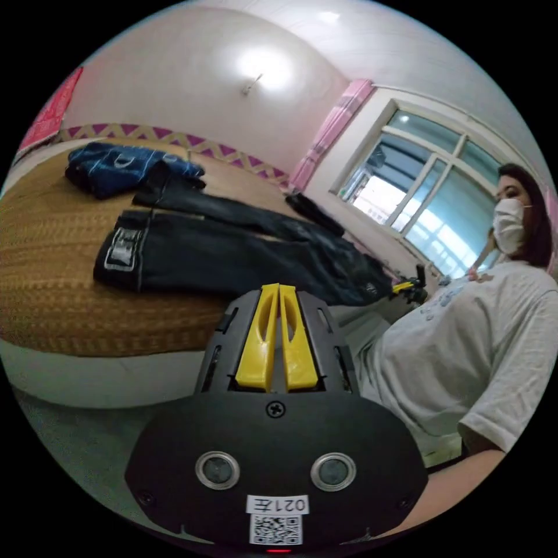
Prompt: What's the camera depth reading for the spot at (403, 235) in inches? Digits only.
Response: 58.1

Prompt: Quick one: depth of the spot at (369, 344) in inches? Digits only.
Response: 25.9

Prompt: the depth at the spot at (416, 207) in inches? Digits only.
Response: 52.6

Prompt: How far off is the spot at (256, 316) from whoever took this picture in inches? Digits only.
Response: 3.6

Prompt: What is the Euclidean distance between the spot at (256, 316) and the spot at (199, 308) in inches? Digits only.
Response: 5.0

